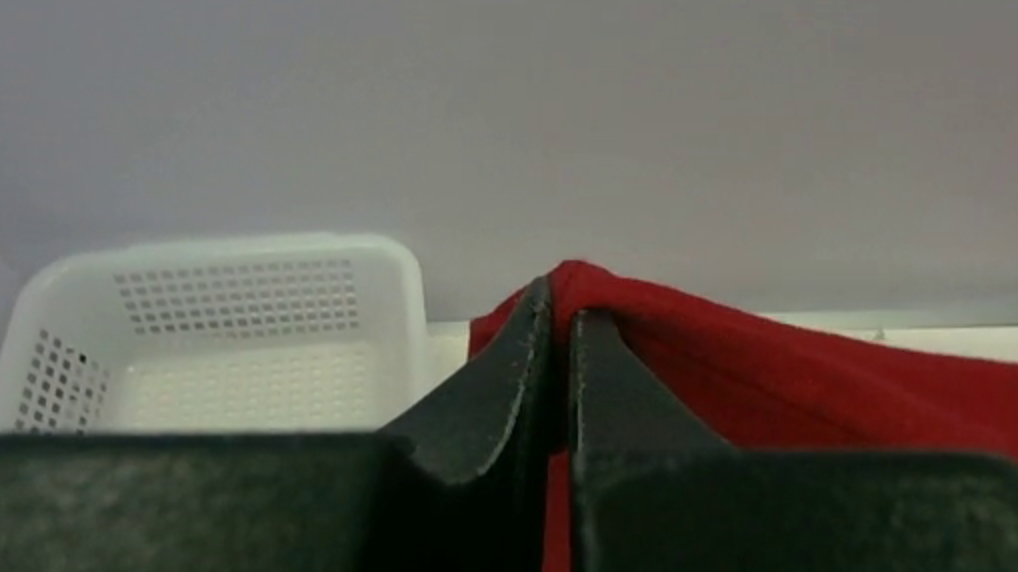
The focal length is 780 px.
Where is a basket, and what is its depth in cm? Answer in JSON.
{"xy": [211, 337], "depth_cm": 61.4}
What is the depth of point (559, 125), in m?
0.509
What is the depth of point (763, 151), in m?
0.552
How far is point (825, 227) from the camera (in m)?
0.635
